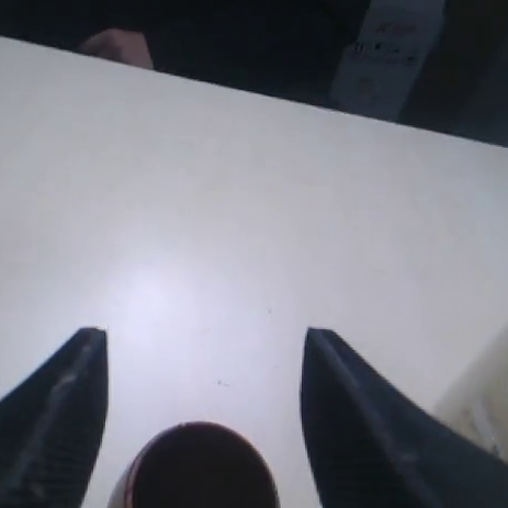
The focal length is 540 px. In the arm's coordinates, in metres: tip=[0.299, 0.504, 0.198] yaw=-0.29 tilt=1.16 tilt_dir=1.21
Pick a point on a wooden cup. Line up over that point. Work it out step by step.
Wooden cup: at (201, 471)
Spot straight below the gripper: below the picture
Gap right in the picture ≈ 0.029 m
Gap up in the picture ≈ 0.042 m
Picture right, in the arm's axes = (cos(yaw), sin(yaw)) = (cos(-0.29), sin(-0.29)) = (0.958, -0.286)
Picture up, in the arm's axes = (-sin(yaw), cos(yaw)) = (0.286, 0.958)
Move = gap right × picture right + gap up × picture up = 0.029 × (0.958, -0.286) + 0.042 × (0.286, 0.958) = (0.040, 0.032) m
Target = tip + move = (0.299, 0.504) + (0.040, 0.032) = (0.339, 0.536) m
Length of the move = √(0.040² + 0.032²) = 0.051 m
Lined up to begin with (within 0.02 m)? 0.051 ≥ 0.02, so no
